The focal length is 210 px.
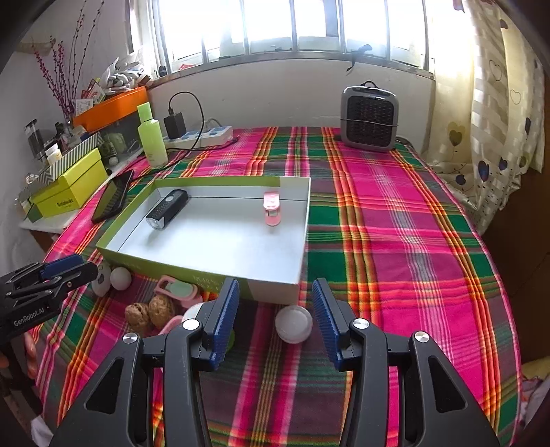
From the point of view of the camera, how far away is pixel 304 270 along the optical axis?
19.5 centimetres

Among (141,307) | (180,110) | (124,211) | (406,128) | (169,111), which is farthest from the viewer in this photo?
(180,110)

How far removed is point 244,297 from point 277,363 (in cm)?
6.3

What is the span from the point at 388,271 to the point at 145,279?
25.3 cm

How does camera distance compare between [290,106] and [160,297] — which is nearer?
[160,297]

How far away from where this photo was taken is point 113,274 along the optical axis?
0.578 ft

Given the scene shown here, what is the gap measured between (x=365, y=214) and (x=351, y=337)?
201 millimetres

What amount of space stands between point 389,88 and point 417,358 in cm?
68.0

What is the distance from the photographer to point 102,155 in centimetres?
50.3

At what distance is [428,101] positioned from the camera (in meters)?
0.435

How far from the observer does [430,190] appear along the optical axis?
0.275m

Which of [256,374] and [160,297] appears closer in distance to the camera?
[256,374]

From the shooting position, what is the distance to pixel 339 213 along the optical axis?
249mm

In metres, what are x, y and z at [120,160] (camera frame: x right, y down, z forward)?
(-0.495, -0.228, 0.524)

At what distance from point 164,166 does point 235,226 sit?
0.301m

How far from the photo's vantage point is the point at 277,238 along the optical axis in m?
0.225

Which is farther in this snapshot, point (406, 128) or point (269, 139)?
point (406, 128)

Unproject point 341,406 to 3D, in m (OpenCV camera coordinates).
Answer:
(0.047, 0.123, 0.104)

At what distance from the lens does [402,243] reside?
7.89 inches

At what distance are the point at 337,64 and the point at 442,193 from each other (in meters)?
0.452

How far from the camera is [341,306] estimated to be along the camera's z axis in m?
0.086

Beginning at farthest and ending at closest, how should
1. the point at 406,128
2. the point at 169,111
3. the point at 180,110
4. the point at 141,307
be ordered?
the point at 180,110 > the point at 406,128 > the point at 169,111 > the point at 141,307

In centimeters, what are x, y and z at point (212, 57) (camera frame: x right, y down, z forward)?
(-19.2, -54.9, 48.0)
